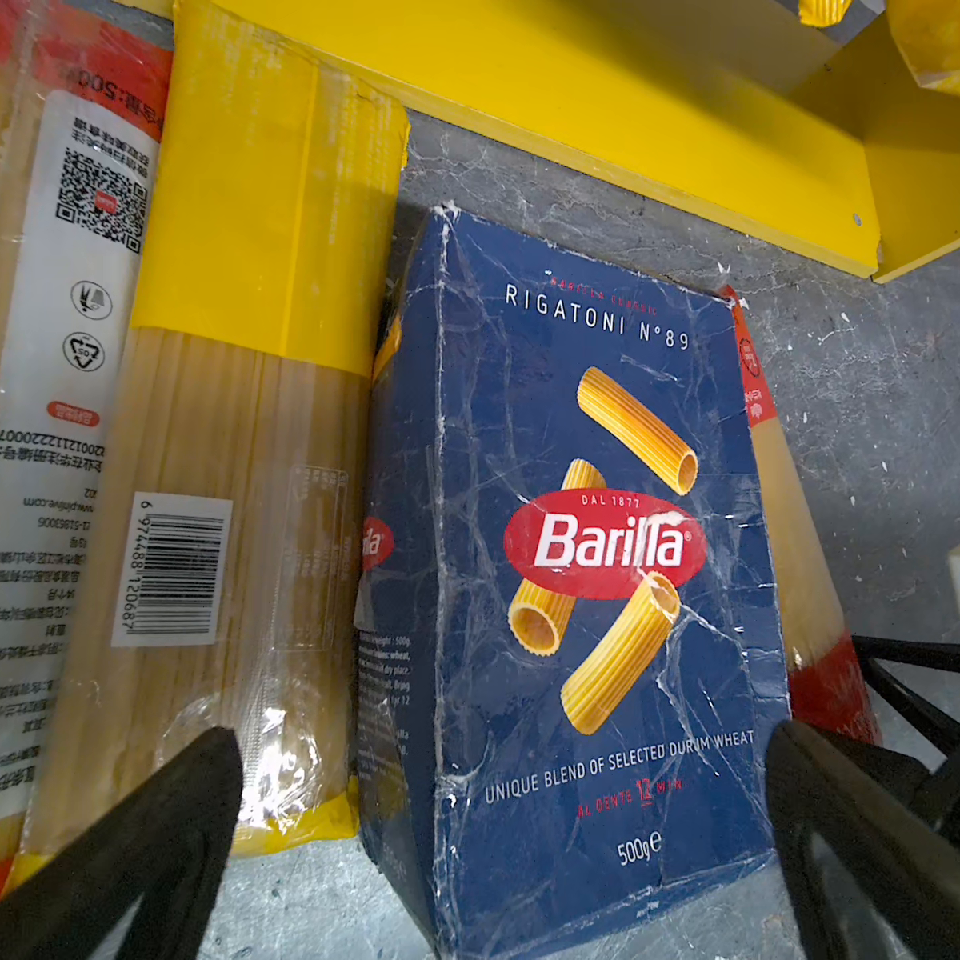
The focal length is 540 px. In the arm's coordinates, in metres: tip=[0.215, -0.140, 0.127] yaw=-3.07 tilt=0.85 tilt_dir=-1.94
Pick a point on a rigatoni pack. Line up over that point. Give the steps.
Rigatoni pack: at (587, 565)
Where the gripper would land: (407, 724)
Offset right in the image ~ 0.058 m
Offset up in the image ~ 0.042 m
Image right, in the arm's axes = (cos(yaw), sin(yaw)) = (cos(-3.07), sin(-3.07)) = (-0.997, -0.072)
Image up, in the arm's axes = (-sin(yaw), cos(yaw)) = (0.072, -0.997)
Move = offset right * image right + offset up * image up = 0.058 * (-0.997, -0.072) + 0.042 * (0.072, -0.997) = (-0.055, -0.046) m
Target = tip + move = (0.215, -0.140) + (-0.055, -0.046) = (0.160, -0.186) m
Distance to move = sqrt((-0.055)**2 + (-0.046)**2) = 0.072 m
Lined up to begin with (within 0.02 m)? 0.072 >= 0.02, so no
